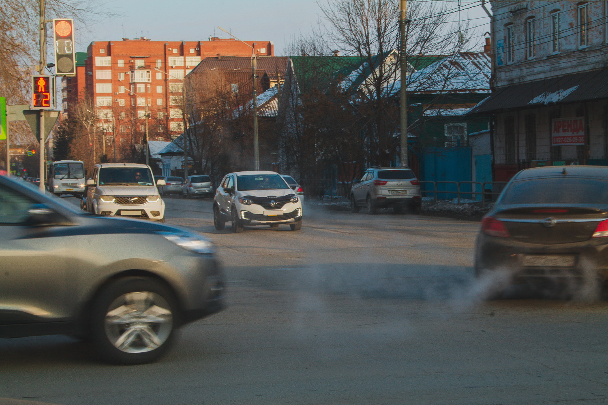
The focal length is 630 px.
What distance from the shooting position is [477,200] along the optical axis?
28203 mm

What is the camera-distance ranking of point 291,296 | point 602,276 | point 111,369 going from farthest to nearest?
point 291,296 > point 602,276 > point 111,369

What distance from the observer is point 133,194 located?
16531mm

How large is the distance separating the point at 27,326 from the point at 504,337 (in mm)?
4126

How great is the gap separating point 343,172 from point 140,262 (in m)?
30.6

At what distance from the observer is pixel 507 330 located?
242 inches

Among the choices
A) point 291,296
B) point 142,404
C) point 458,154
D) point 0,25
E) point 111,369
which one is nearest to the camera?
point 142,404

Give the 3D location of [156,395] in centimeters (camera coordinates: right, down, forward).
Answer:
(-103, 135, 441)

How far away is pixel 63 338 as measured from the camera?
6.01m

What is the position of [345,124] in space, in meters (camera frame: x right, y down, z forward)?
(1.97, -3.68, 29.95)

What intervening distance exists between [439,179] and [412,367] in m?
30.0

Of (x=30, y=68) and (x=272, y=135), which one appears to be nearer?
(x=30, y=68)

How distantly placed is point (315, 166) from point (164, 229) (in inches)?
1240

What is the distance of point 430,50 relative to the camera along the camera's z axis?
2894 centimetres

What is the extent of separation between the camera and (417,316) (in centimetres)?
682

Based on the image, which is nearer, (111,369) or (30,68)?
(111,369)

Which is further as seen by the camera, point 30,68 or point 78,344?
point 30,68

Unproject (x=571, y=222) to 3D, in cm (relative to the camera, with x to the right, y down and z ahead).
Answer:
(291, 21, 686)

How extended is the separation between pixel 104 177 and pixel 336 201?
1883 cm

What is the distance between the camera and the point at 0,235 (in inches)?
185

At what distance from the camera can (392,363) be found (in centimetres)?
514

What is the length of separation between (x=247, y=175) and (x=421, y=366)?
12686 mm

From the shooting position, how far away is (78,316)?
192 inches
